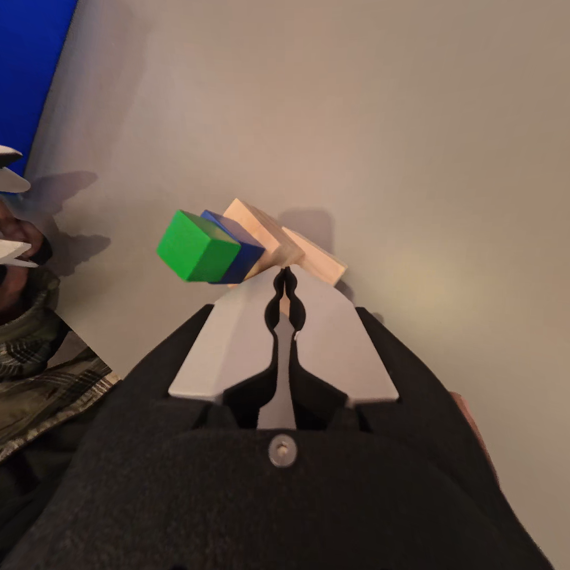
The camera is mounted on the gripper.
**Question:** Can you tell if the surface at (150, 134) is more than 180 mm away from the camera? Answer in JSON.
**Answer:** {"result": true}

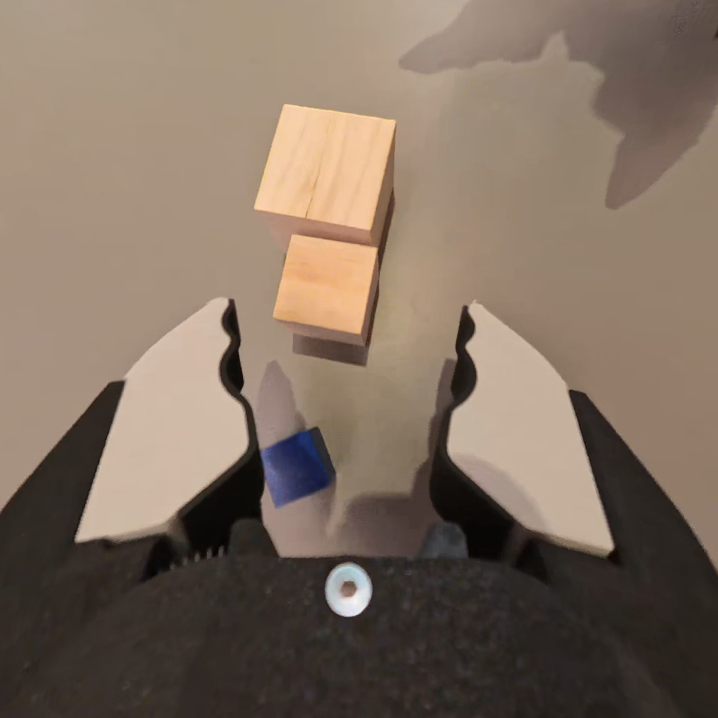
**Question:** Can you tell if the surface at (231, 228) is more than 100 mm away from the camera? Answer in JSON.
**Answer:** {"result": true}

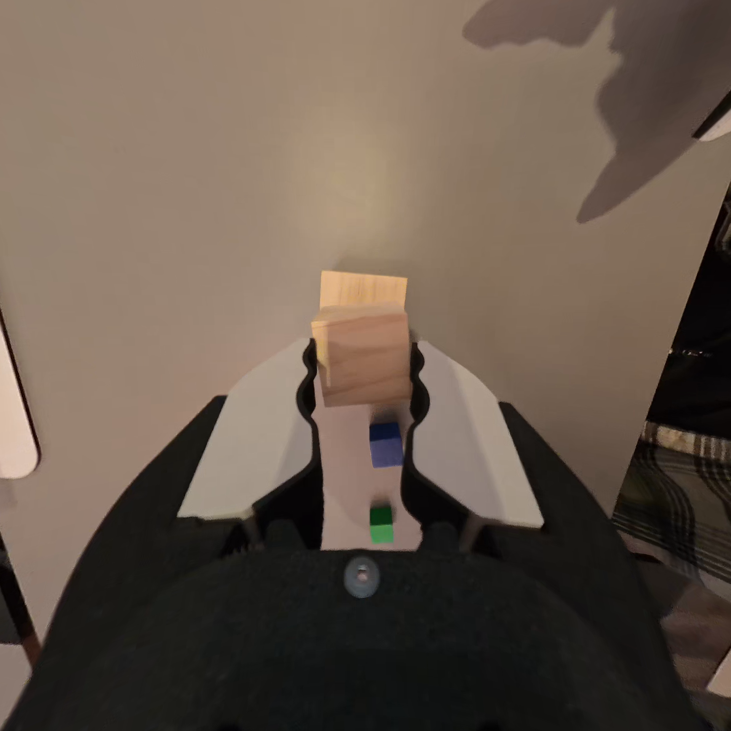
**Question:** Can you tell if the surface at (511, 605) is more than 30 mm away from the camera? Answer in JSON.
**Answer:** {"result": true}

